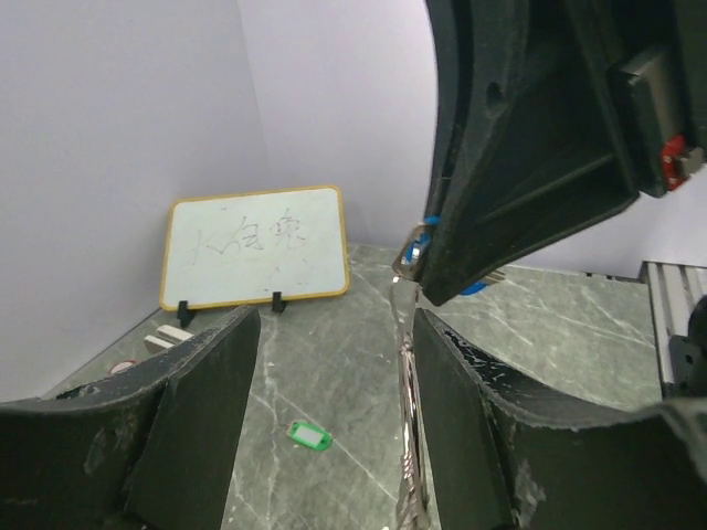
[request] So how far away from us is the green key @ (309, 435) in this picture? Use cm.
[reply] The green key @ (309, 435) sits about 47.0 centimeters away.
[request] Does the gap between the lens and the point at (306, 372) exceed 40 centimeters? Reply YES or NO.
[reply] YES
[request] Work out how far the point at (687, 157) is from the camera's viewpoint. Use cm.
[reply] Roughly 12.8 centimeters.
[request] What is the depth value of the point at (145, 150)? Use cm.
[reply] Close to 67.9 centimeters.
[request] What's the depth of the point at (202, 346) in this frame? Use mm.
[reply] 103 millimeters.
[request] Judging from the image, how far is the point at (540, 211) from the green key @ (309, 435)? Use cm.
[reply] roughly 39.2 centimeters
